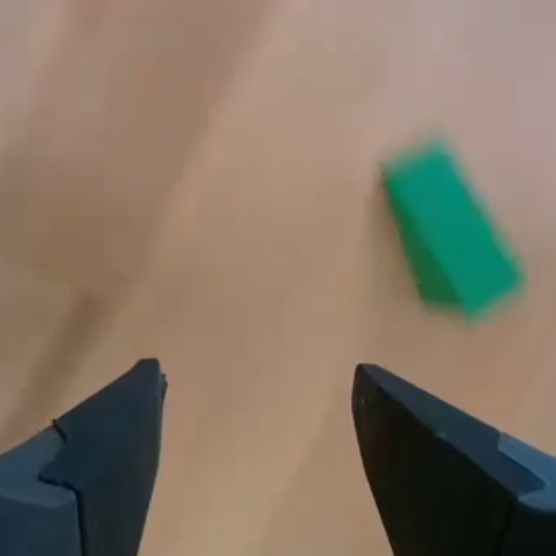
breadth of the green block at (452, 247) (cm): 3.4
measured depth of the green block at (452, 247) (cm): 19.3
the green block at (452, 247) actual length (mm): 66
